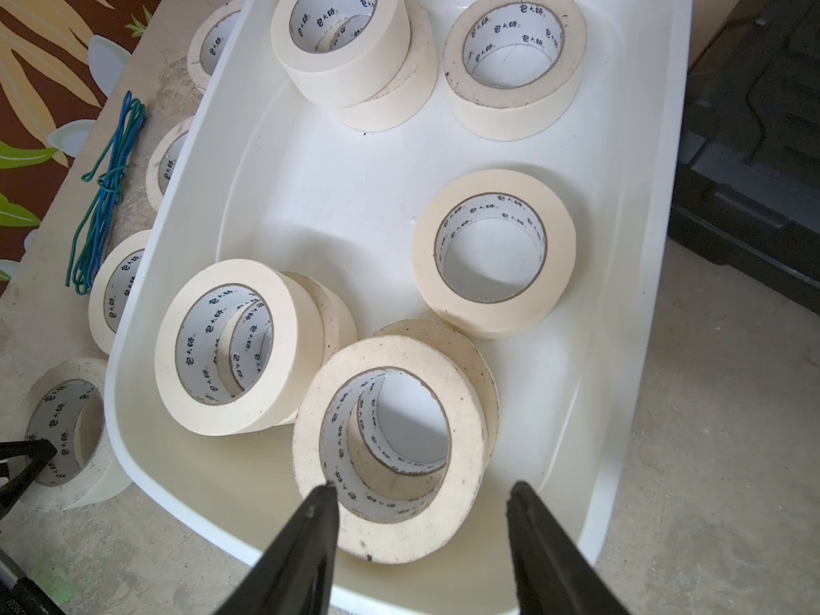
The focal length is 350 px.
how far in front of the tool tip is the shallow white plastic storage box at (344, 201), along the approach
Estimated 10.8 in.
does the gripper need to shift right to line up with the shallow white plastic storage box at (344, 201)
no
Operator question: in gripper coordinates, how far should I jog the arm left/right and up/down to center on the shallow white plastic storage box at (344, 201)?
You'd move 2.9 in to the left and 1.0 in up.
